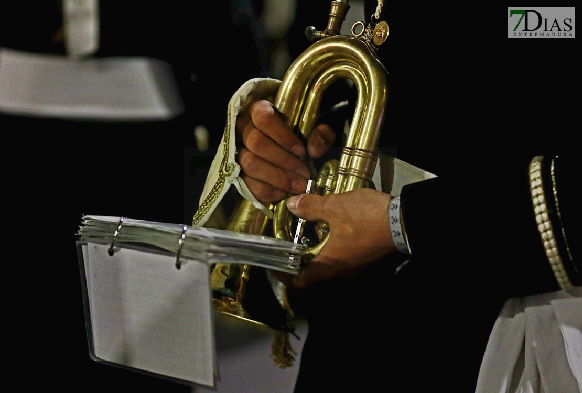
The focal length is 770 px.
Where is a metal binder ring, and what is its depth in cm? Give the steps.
Position in the image: (180, 248)
Opposite edges: (176, 269), (184, 225)
Size in pixels = √((184 - 176)² + (269 - 225)²) = 45 px
True size ≈ 4.8 cm
Depth = focal length × true size / size in pixels = 770 × 4.8 / 45 = 82.1 cm
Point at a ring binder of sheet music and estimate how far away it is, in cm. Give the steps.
Position in the image: (162, 291)
Opposite edges: (85, 317), (303, 245)
Size in pixels = √((303 - 85)² + (317 - 245)²) = 230 px
True size ≈ 26.1 cm
Depth = focal length × true size / size in pixels = 770 × 26.1 / 230 = 87.4 cm
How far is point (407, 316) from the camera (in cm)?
105.8
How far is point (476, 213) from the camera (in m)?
0.882
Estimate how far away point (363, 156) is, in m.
1.004
